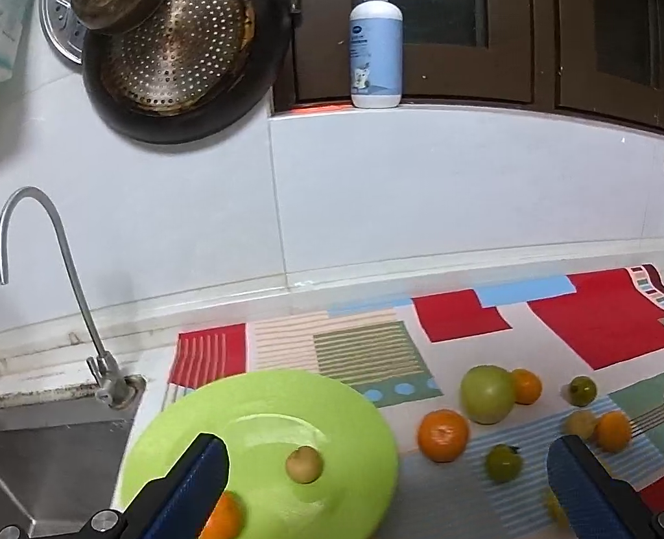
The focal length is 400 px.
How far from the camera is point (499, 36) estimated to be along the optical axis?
46.5 cm

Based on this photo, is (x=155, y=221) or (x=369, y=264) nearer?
(x=155, y=221)

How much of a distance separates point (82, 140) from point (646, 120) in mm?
876

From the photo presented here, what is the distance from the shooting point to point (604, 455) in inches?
9.61

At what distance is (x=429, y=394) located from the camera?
352 millimetres

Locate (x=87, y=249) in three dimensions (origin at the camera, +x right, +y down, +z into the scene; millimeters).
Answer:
(-311, -35, 436)

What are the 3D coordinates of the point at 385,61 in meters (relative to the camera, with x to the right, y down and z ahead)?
(0.053, -0.242, 0.414)

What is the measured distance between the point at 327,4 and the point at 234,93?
0.192 m

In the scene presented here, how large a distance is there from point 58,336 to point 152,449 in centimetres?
29.0

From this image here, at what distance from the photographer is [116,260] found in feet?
1.473

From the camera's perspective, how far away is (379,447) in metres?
0.277

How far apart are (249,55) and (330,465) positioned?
0.379 metres

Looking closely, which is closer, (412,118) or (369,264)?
(412,118)

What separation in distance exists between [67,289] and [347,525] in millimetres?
456

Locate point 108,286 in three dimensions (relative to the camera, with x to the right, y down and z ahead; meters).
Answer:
(-0.290, 0.012, 0.459)

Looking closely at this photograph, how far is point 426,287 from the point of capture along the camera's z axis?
0.503 meters

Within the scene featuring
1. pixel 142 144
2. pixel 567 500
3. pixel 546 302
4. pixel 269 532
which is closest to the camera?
pixel 567 500

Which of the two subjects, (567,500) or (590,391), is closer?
(567,500)

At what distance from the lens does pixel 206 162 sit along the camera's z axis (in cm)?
42.5

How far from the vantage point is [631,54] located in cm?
48.1

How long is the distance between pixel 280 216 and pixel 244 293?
0.348 ft

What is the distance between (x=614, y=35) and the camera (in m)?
0.468

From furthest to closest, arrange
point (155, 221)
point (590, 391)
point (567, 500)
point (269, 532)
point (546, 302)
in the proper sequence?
point (546, 302) > point (155, 221) > point (590, 391) > point (269, 532) > point (567, 500)
